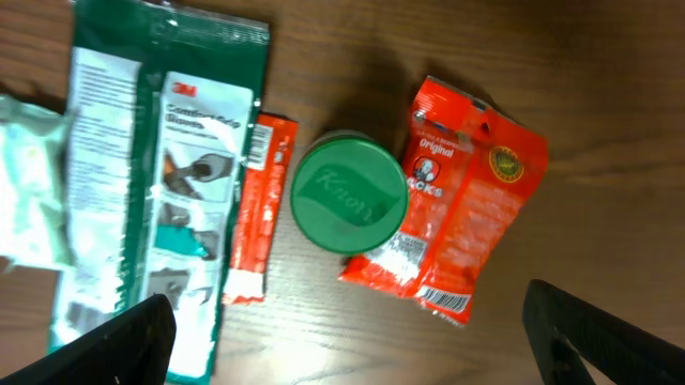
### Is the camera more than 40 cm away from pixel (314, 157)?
nope

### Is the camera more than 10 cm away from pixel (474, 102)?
yep

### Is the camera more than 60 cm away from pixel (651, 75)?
nope

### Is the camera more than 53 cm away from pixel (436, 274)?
nope

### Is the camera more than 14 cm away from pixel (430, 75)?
yep

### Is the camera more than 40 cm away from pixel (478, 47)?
nope

